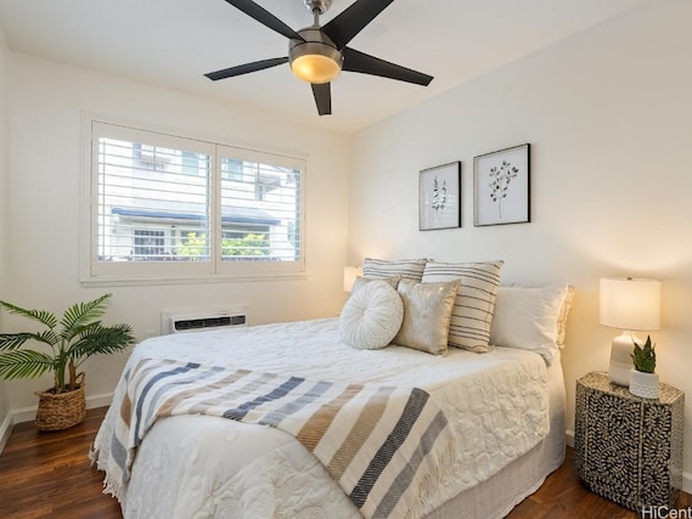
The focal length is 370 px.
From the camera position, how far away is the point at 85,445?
91.9 inches

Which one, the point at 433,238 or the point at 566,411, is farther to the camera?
the point at 433,238

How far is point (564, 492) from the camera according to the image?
184 centimetres

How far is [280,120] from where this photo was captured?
3.77 m

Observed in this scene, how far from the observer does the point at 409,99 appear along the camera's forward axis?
10.8ft

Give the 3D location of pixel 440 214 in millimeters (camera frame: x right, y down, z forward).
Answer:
(808, -383, 3147)

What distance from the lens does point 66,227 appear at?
2.84 meters

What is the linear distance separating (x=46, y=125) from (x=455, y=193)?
3121 millimetres

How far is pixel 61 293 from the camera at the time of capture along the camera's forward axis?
2827 millimetres

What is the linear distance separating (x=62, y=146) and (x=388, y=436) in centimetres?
310

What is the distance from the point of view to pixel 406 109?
3495 millimetres

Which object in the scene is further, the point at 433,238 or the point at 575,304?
the point at 433,238

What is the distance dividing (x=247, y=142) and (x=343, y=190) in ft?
3.85

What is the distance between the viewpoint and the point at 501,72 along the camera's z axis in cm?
270

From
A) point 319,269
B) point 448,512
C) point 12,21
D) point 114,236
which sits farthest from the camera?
point 319,269

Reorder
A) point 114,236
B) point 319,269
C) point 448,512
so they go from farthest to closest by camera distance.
point 319,269 > point 114,236 > point 448,512

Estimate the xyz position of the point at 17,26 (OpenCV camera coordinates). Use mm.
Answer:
(-2045, -1456, 2356)

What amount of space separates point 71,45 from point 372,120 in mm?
2483

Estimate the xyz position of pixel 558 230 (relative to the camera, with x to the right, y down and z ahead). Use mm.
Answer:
(1376, -189, 2377)

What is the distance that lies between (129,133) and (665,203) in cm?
368

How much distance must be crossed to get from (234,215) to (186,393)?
2365mm

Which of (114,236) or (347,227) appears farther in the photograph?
(347,227)

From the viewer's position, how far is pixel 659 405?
1.63 metres
